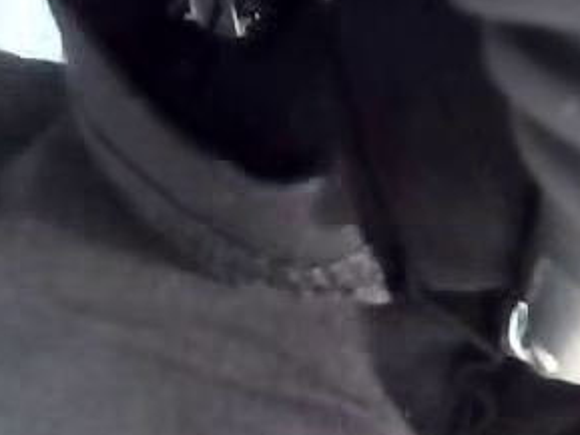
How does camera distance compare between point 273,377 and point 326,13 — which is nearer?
point 326,13

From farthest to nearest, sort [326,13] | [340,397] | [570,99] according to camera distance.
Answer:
1. [340,397]
2. [326,13]
3. [570,99]

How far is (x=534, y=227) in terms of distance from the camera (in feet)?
0.248

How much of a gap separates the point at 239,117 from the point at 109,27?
0.077 feet

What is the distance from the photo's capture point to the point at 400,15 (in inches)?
3.09

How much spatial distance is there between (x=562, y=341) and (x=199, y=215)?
0.058 m

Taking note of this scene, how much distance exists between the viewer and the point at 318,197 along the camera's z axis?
0.296ft

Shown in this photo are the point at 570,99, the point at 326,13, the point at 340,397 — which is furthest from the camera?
the point at 340,397

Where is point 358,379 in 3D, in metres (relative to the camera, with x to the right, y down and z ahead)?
(0.013, 0.030, 0.115)

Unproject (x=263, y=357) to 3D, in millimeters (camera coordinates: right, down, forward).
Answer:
(-5, 26, 117)

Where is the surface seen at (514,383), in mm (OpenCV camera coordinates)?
(39, 29, 106)

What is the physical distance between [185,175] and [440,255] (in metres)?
0.041

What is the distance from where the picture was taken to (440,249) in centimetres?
8.8

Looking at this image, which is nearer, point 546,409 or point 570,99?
point 570,99

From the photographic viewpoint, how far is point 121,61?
0.096 meters

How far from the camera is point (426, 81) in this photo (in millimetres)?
79

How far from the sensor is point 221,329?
0.390ft

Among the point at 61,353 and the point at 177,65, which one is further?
the point at 61,353

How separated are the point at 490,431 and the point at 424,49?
0.230ft

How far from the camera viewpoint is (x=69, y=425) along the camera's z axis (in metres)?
0.121

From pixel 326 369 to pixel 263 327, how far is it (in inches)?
0.55

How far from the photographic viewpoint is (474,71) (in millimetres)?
75
